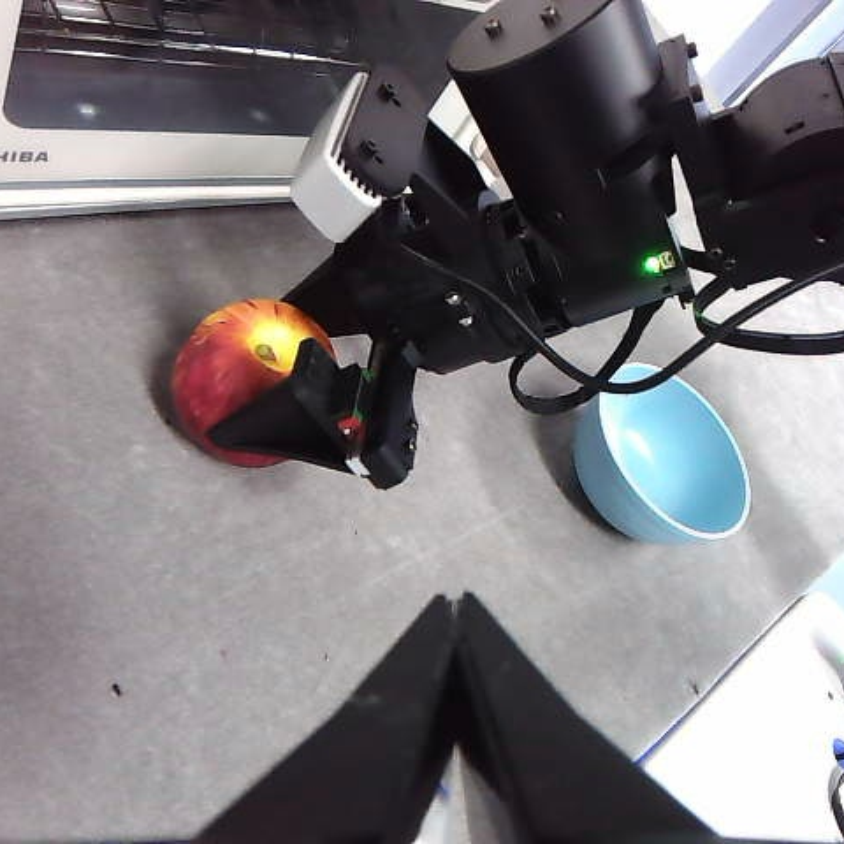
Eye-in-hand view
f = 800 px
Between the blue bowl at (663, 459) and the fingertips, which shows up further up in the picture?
the blue bowl at (663, 459)
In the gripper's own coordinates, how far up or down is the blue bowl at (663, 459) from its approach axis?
14.3 cm down
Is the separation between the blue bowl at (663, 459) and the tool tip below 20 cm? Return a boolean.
false
